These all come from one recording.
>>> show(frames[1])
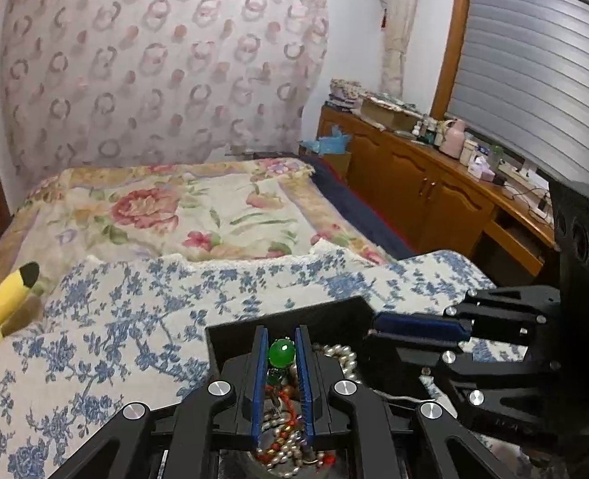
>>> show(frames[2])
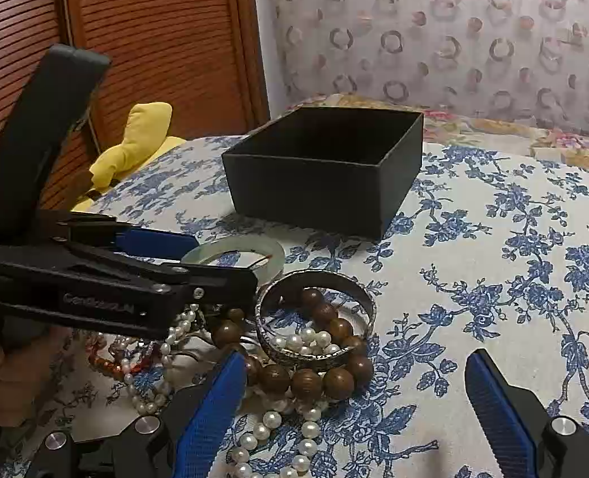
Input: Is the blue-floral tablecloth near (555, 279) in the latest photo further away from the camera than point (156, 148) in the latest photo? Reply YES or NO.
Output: NO
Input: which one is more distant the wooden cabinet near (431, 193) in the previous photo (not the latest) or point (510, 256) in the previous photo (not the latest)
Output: wooden cabinet near (431, 193) in the previous photo (not the latest)
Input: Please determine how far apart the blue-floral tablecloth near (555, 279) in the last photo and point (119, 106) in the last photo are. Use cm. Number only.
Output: 105.1
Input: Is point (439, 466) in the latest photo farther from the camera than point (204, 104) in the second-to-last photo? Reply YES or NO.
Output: NO
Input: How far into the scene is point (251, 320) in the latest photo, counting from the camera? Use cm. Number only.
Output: 18.1
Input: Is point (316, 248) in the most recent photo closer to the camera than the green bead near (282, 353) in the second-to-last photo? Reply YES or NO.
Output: NO
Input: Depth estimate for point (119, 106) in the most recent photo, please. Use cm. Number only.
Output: 86.6
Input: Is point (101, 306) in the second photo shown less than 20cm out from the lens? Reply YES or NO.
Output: YES
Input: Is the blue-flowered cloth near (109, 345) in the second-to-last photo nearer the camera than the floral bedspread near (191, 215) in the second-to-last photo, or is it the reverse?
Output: blue-flowered cloth
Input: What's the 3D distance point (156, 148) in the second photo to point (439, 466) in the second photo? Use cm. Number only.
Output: 76.7
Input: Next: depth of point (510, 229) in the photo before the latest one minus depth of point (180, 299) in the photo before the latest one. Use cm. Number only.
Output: 49.6
